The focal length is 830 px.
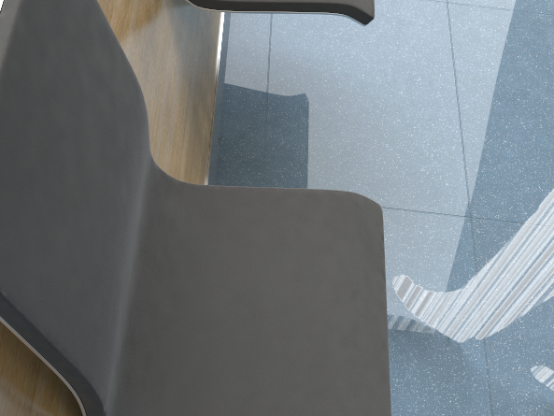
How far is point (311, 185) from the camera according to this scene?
1.97 metres

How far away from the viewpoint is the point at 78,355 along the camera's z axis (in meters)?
0.94

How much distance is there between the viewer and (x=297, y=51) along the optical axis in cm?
222

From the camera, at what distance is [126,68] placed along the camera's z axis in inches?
47.2

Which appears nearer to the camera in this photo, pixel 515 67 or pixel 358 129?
pixel 358 129

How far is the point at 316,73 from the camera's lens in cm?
219

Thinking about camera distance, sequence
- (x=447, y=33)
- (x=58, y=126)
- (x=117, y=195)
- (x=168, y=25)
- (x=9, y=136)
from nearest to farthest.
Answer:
(x=9, y=136) → (x=58, y=126) → (x=117, y=195) → (x=168, y=25) → (x=447, y=33)

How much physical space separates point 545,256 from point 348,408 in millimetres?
494

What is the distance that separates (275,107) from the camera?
2096 millimetres

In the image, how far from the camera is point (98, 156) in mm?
1063

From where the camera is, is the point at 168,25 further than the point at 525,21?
No

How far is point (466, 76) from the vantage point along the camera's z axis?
7.42 feet

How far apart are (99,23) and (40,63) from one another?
20 cm

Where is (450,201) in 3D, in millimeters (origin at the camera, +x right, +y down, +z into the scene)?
(408, -14, 2008)

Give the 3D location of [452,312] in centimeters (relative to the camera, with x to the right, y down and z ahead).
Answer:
(36, 22, 173)

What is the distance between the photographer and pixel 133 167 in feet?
3.91

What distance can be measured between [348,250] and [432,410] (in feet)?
1.63

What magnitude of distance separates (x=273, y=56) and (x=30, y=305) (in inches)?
57.7

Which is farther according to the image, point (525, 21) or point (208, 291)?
point (525, 21)

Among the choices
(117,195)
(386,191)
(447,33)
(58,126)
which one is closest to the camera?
(58,126)

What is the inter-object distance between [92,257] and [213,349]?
327 millimetres

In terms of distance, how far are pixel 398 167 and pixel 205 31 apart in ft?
1.86

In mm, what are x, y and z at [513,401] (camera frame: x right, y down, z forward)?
(482, 397, 1725)
